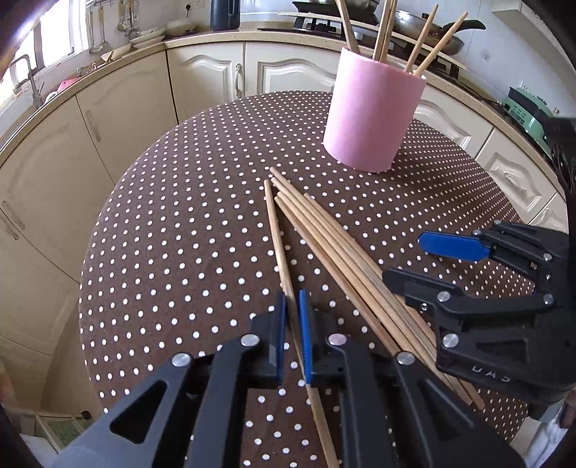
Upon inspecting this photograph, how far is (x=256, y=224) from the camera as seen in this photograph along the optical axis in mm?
154

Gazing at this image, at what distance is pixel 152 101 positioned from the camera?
2.106 feet

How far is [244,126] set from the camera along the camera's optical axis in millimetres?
227

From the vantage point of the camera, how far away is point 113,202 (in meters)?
0.15

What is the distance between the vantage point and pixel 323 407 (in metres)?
0.10

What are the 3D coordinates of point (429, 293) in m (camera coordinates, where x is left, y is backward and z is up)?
(-0.075, -0.100, -0.028)

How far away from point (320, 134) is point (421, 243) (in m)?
0.16

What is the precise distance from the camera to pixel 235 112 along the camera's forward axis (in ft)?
0.81

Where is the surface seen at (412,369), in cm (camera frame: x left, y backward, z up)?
(-4.2, -5.7, -4.4)

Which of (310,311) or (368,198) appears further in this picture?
(368,198)

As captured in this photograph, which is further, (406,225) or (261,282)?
(406,225)

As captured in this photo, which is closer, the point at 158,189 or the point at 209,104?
the point at 158,189

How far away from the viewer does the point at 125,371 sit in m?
0.09

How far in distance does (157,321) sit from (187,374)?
0.07 meters

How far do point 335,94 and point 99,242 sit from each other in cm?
23.9

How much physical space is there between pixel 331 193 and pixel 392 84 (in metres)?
0.10

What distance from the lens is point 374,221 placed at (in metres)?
0.17

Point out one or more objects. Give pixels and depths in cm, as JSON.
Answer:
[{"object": "pink cup", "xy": [372, 111], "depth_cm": 14.7}, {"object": "single chopstick", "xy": [279, 248], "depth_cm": 14.3}, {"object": "dotted desk", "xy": [172, 230], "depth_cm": 14.5}]
